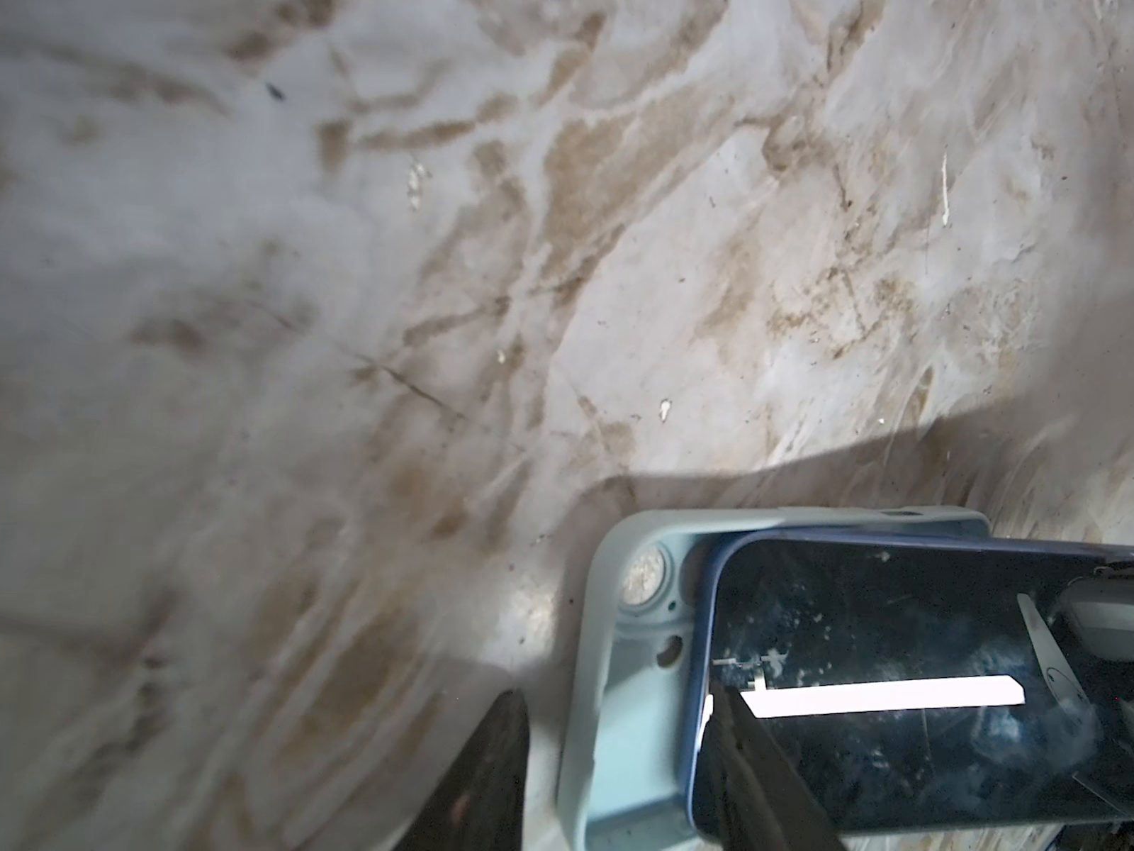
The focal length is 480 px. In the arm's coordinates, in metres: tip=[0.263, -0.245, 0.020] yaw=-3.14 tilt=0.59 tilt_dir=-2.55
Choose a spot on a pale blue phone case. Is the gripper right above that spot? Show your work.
Pale blue phone case: at (612, 736)
Going straight down, the gripper lands at: (601, 704)
Gap right in the image: about 0.003 m
Gap up in the image: about -0.008 m
Image right, in the arm's axes = (cos(yaw), sin(yaw)) = (cos(-3.14), sin(-3.14)) = (-1.000, -0.002)
Image up, in the arm's axes = (-sin(yaw), cos(yaw)) = (0.002, -1.000)
Move = gap right * image right + gap up * image up = 0.003 * (-1.000, -0.002) + (-0.008) * (0.002, -1.000) = (-0.003, 0.008) m
Target = tip + move = (0.263, -0.245) + (-0.003, 0.008) = (0.260, -0.237) m
Length of the move = sqrt((-0.003)^2 + 0.008^2) = 0.009 m
Lined up (within 0.02 m)? 0.009 < 0.02, so yes
